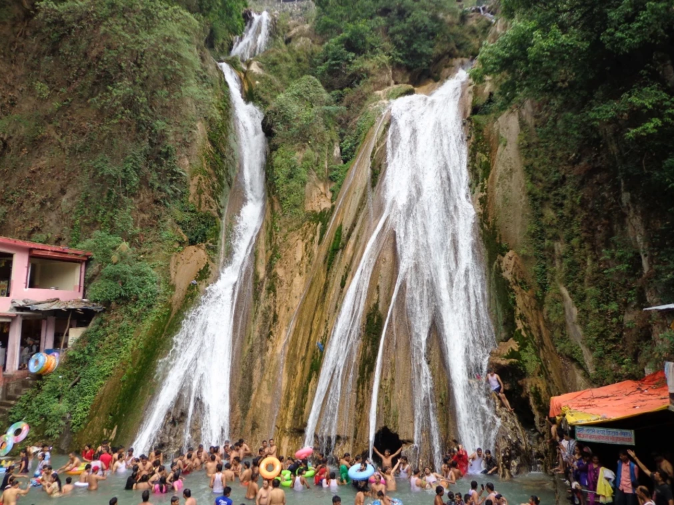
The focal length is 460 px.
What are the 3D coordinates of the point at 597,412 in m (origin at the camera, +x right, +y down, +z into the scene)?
(5.44, 3.34, 9.78)

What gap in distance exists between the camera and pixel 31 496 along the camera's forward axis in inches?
448

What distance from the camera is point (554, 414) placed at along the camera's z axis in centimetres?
1100

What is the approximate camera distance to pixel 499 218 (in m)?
16.4

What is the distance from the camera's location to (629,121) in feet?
46.7

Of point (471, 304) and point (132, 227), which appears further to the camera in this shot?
point (132, 227)

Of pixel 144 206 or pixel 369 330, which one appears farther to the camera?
pixel 144 206

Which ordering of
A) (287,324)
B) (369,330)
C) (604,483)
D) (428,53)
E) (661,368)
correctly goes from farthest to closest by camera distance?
(428,53) → (287,324) → (369,330) → (661,368) → (604,483)

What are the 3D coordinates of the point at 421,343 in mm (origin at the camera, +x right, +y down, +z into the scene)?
(2507, 2700, 13786)

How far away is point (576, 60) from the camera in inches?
534

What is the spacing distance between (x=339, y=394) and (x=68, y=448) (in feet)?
31.3

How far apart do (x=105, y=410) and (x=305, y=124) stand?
16.3m

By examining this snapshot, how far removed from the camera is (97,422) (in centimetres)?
1558

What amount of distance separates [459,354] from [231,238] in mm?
13053

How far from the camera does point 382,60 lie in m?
31.2

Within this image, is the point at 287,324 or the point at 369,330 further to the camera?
the point at 287,324

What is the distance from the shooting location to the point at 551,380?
42.5ft

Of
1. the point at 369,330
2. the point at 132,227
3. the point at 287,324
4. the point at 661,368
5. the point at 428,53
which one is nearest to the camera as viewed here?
the point at 661,368

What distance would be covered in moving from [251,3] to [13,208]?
40.7m

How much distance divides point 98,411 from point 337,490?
9.33 metres

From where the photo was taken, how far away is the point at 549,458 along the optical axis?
39.4 feet

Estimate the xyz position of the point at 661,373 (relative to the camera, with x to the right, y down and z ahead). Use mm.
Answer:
(7507, 2800, 10861)

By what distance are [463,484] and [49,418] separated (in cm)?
1393
